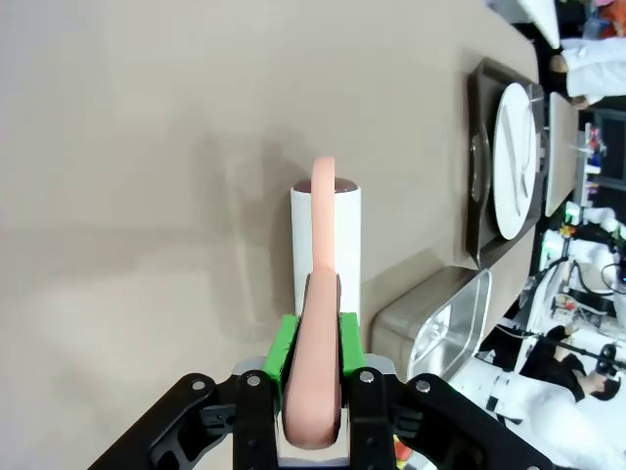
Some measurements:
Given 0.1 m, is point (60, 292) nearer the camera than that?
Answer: No.
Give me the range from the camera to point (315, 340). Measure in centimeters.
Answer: 12.9 cm.
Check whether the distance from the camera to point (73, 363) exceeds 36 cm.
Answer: No.
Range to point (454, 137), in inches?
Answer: 15.0 in.
